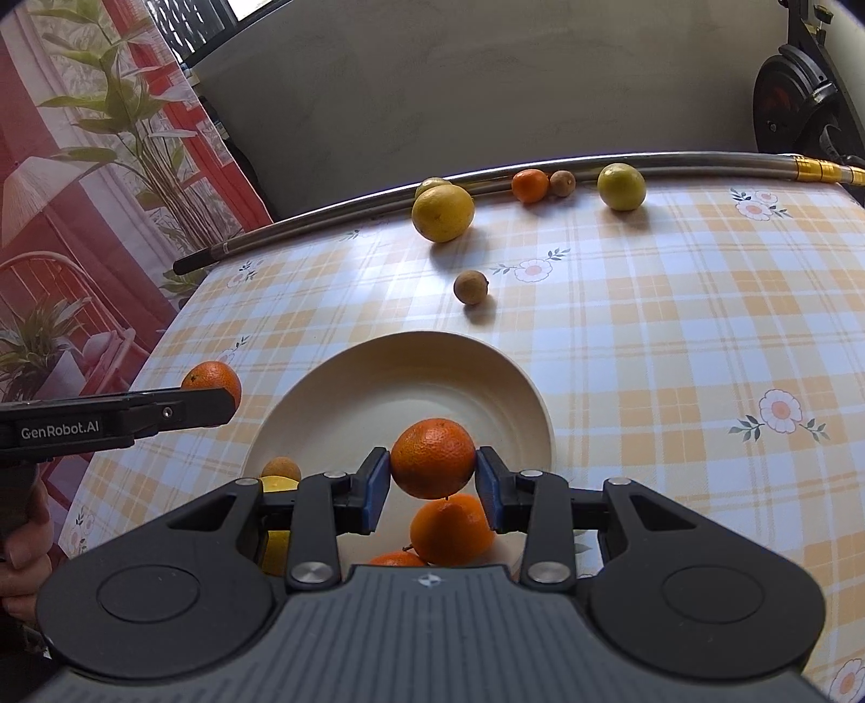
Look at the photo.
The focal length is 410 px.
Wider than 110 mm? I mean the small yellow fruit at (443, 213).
no

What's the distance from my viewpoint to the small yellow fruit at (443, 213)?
355 mm

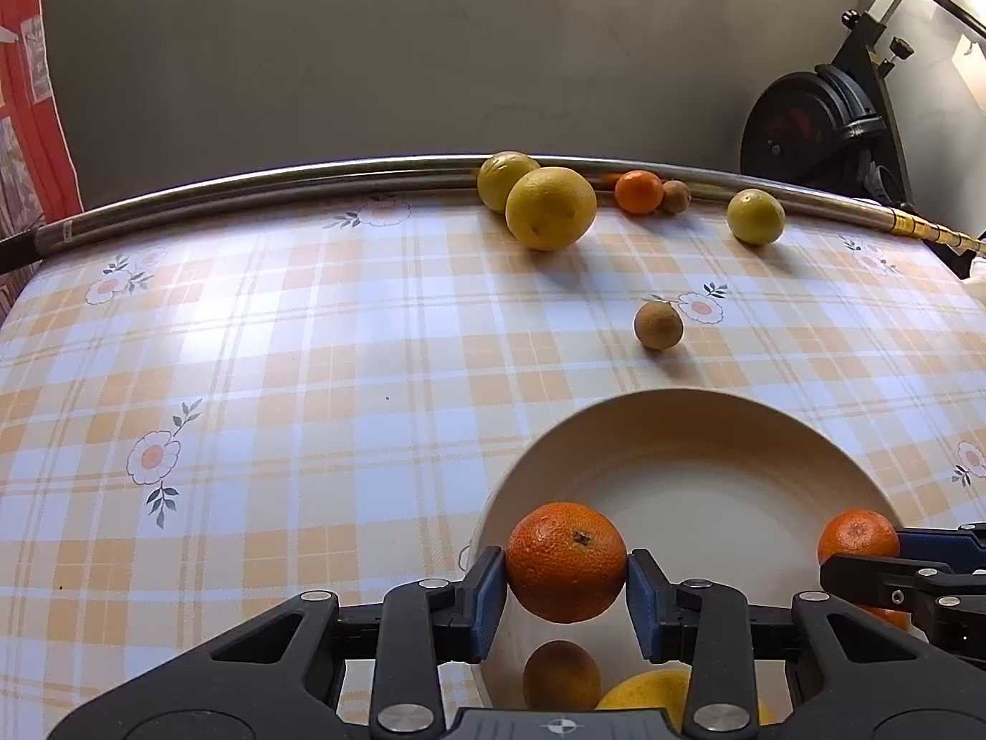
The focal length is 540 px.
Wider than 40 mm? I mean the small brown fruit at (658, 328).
no

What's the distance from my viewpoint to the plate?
240 mm

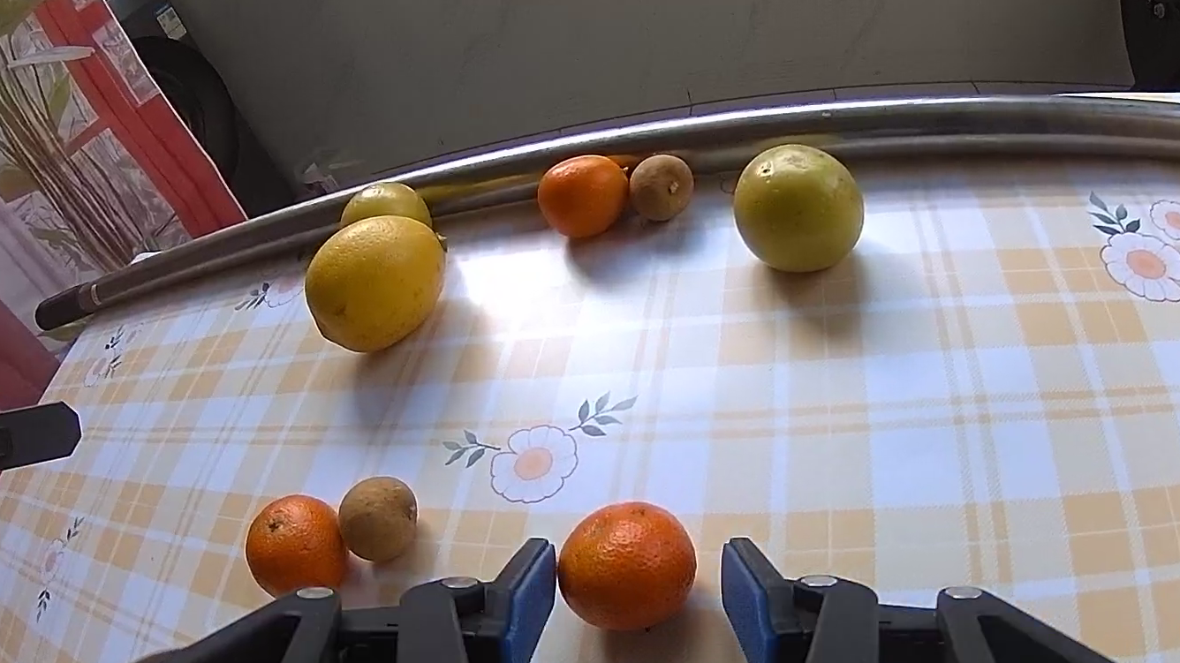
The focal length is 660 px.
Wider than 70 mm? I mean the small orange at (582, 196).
no

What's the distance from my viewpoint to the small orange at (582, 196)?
267 mm

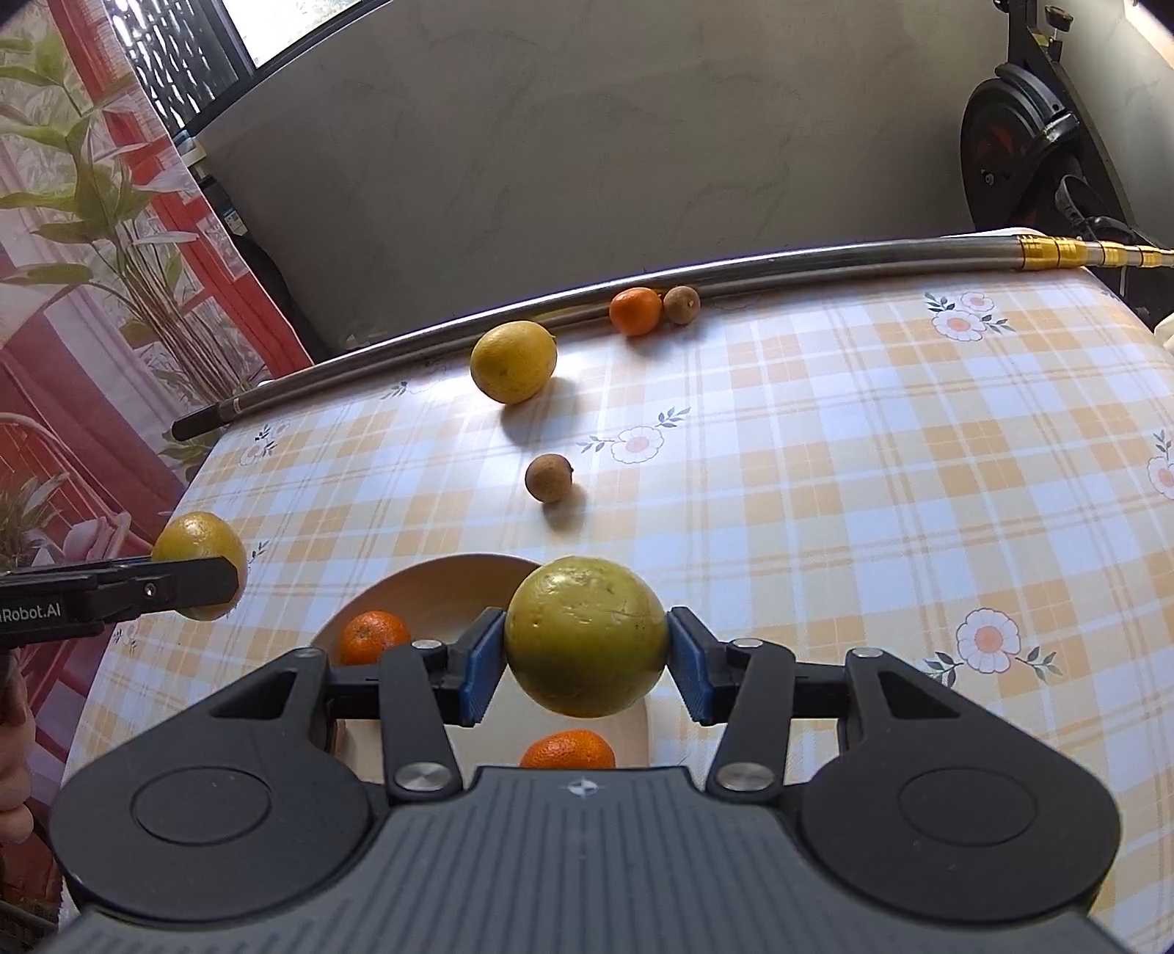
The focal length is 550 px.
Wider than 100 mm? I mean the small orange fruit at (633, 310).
no

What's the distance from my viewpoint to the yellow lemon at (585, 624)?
119 mm

